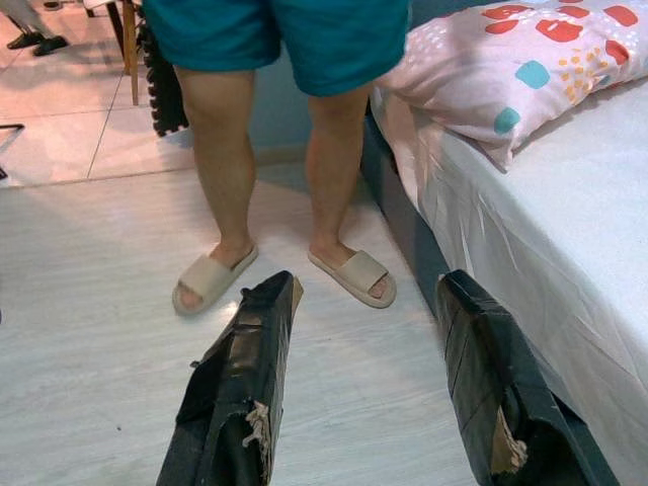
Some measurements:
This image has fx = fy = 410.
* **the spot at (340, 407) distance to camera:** 79 centimetres
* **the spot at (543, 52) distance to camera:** 67 centimetres
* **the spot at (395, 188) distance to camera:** 101 centimetres
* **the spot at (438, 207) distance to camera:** 78 centimetres
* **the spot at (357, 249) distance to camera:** 110 centimetres
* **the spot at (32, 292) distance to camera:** 96 centimetres
